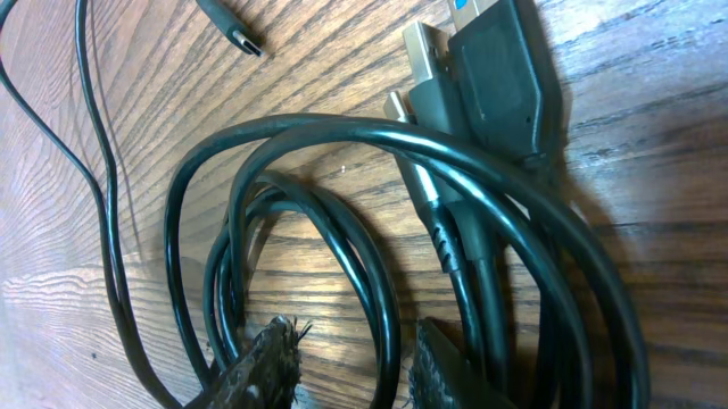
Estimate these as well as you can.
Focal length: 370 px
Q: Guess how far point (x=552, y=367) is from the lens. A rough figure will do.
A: About 75 mm.
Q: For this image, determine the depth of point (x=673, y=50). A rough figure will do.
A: About 60 mm.
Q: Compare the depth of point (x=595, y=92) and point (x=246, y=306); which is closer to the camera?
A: Point (x=595, y=92).
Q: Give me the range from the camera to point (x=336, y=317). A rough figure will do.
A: About 119 mm.
